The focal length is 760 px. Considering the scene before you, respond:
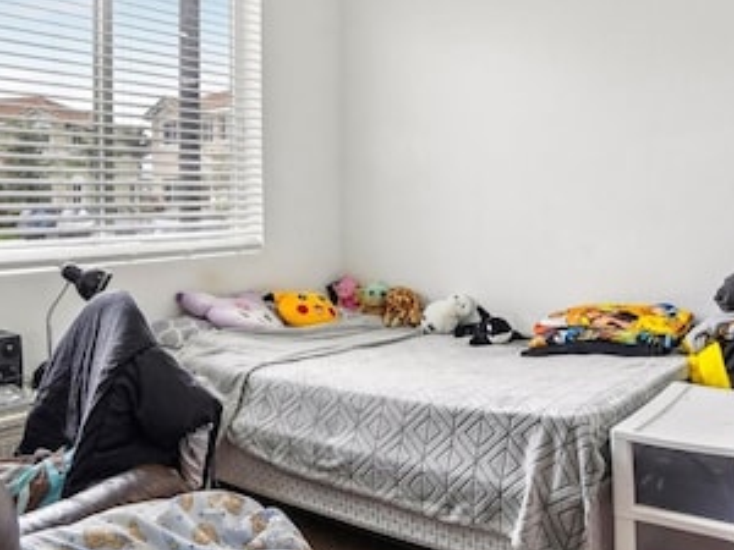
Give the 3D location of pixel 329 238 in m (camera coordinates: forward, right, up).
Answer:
(4.04, -0.20, 0.21)

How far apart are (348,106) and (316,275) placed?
3.04 ft

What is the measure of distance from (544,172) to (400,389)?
4.63 ft

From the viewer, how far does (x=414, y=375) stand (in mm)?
2698

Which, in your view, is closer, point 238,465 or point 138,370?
point 138,370

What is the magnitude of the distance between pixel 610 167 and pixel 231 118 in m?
1.76

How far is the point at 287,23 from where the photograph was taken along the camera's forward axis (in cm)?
373

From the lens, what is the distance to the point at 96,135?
118 inches

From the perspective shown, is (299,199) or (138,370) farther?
(299,199)

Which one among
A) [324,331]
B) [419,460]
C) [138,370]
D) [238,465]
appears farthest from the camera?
[324,331]

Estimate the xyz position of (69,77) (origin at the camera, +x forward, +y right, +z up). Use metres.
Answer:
(2.89, -1.16, 0.78)

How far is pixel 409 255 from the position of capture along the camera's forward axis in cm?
386

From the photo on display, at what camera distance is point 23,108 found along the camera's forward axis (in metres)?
2.74

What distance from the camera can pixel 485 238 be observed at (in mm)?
3599

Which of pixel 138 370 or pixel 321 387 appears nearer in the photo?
pixel 138 370

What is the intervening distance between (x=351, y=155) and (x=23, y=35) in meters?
1.78

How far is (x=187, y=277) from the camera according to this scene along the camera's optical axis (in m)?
3.36

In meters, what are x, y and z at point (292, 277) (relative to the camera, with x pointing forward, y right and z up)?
(3.85, -0.38, 0.00)

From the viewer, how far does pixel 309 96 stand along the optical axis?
3.88 metres

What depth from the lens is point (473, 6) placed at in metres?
3.54

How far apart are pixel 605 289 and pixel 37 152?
2.36 metres

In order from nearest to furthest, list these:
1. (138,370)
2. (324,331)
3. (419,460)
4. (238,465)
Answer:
1. (138,370)
2. (419,460)
3. (238,465)
4. (324,331)

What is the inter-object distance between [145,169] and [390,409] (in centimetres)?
155
